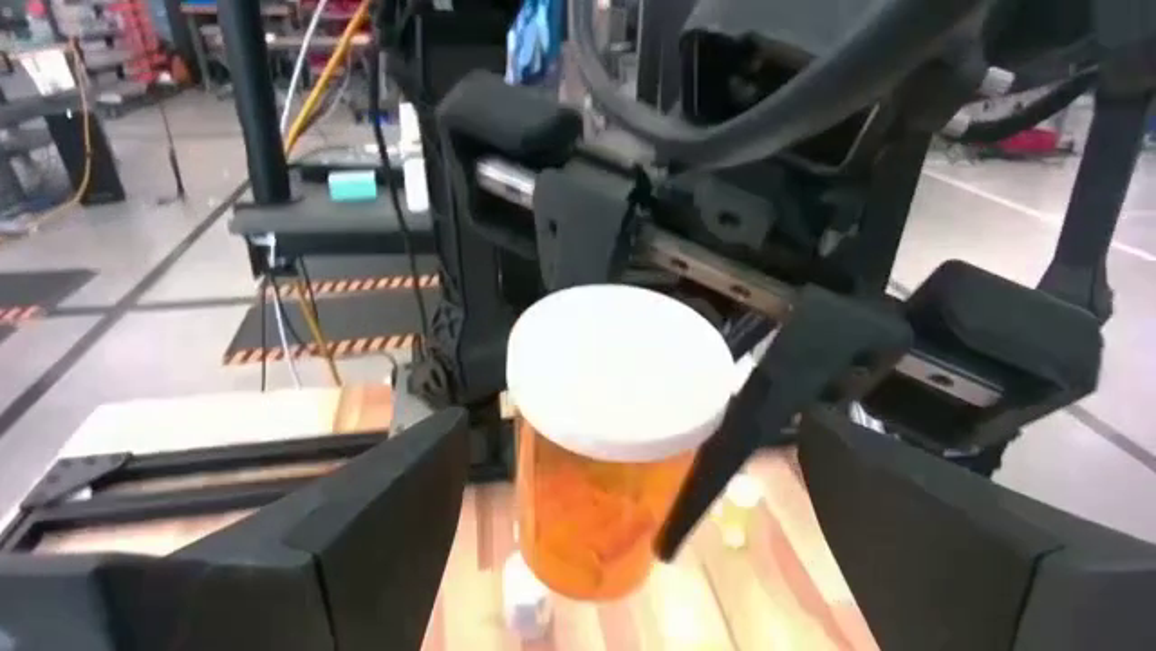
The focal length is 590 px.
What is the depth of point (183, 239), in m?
3.108
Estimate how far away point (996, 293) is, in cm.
14.3
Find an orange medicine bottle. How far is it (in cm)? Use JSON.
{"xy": [620, 362], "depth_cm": 11.5}
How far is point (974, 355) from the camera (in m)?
0.155
